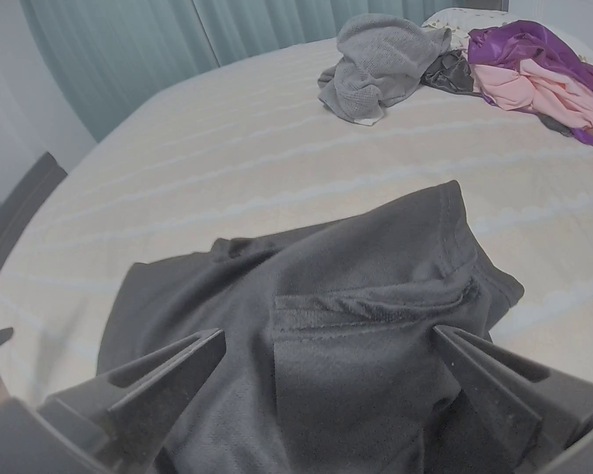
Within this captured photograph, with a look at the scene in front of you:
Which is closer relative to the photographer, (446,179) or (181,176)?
(446,179)

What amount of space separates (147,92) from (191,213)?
188.6 cm

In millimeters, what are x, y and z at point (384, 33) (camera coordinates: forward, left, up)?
(244, -124, 304)

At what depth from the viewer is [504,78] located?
0.654 feet

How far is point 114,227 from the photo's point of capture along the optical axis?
29.3 cm

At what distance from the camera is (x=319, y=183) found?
22.0 centimetres

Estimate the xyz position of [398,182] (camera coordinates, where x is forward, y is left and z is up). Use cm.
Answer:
(19.2, -9.4, 4.9)

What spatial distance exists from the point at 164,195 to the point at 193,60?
1.528 m

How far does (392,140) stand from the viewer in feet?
0.760

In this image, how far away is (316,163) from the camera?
0.240 m

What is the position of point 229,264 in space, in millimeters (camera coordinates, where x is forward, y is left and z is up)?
(156, 46, -19)

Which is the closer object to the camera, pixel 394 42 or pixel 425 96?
pixel 394 42

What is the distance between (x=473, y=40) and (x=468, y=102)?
12.8cm

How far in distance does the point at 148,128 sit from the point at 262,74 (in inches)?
14.87

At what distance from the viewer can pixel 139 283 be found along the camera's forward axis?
18.9cm

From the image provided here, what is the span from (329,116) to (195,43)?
1.513 metres

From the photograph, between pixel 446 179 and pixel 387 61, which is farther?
pixel 387 61

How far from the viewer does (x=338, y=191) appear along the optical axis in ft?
0.679

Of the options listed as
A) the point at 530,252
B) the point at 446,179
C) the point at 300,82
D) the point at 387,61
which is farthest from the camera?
the point at 300,82

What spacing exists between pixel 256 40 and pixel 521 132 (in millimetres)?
1508

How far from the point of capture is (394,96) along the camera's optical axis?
0.910ft

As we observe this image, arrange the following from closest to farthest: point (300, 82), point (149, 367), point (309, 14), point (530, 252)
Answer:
point (149, 367), point (530, 252), point (300, 82), point (309, 14)

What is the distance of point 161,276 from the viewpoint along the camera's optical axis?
0.181 metres
